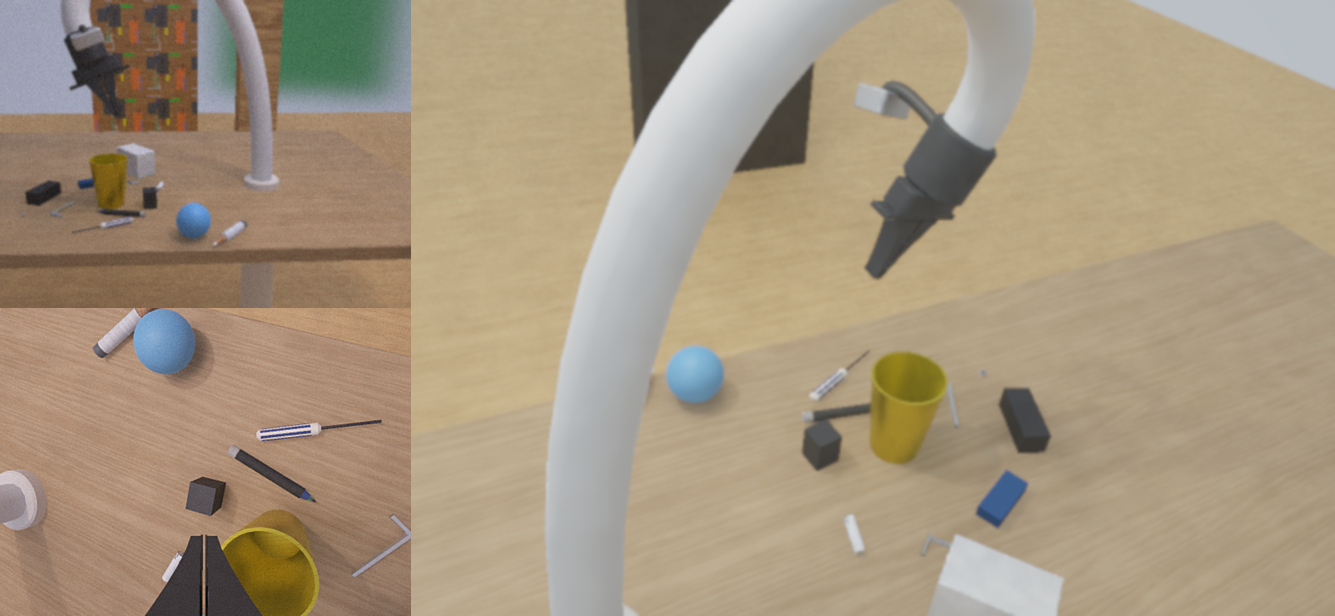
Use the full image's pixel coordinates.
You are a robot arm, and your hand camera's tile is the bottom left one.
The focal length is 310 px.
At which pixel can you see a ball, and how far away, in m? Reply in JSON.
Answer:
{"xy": [164, 342], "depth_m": 0.312}

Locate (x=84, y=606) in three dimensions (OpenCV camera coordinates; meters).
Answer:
(-0.180, 0.214, 0.465)

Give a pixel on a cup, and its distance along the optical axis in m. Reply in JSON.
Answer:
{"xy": [275, 564], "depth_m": 0.347}

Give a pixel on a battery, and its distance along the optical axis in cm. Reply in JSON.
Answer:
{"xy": [173, 565], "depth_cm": 39.6}

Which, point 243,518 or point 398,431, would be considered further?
point 243,518

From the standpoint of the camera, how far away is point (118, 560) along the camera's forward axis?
43.6 centimetres

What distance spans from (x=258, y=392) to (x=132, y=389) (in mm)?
162

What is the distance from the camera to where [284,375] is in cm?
33.8

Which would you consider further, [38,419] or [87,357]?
[38,419]

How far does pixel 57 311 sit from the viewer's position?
42.6cm

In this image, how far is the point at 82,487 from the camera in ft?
1.45

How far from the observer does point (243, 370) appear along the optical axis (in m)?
0.35

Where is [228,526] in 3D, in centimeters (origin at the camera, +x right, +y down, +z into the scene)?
(2.7, 7.8, 37.7)

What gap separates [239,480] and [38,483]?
0.30 m

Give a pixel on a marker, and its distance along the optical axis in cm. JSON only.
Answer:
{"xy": [270, 473], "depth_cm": 34.1}

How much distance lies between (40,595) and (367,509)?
0.48 meters

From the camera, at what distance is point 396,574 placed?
1.057ft

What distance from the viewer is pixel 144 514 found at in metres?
0.41

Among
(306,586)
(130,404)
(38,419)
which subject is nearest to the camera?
(306,586)

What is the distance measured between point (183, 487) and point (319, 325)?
0.76 m

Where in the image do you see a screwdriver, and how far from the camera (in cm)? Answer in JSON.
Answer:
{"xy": [301, 430], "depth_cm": 32.6}

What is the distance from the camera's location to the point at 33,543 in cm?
48.6

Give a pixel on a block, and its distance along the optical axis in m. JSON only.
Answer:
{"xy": [205, 496], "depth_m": 0.339}
